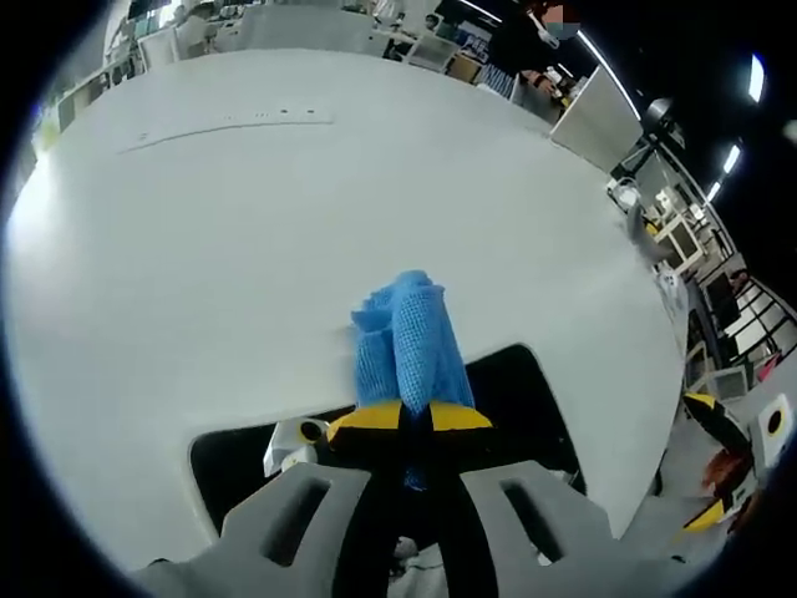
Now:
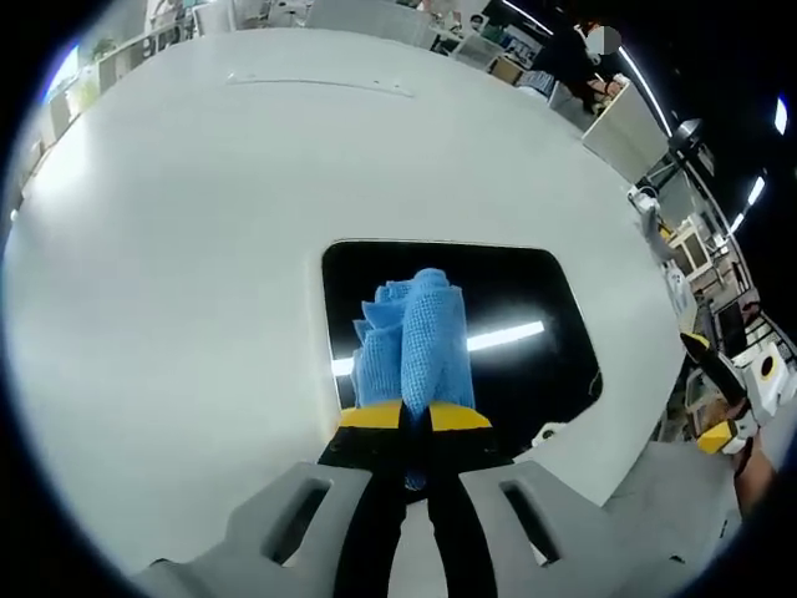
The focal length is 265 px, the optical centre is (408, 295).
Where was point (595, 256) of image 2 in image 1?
[581, 301]
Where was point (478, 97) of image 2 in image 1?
[425, 104]
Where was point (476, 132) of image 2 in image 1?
[415, 156]
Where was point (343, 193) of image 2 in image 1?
[203, 337]
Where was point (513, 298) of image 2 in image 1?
hidden
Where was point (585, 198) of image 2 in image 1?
[563, 214]
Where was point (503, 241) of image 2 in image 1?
hidden
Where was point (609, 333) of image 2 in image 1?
[599, 410]
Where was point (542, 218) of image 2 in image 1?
[508, 276]
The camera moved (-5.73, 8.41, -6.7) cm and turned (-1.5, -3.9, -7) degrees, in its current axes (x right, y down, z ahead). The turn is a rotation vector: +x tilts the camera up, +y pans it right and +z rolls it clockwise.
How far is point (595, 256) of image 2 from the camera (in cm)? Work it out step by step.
Same point in image 1: (581, 301)
Lens distortion: too large to triangulate
Depth ~ 31.5 cm
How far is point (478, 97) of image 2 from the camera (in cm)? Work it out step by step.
Same point in image 1: (425, 104)
Lens distortion: too large to triangulate
Depth ~ 47.2 cm
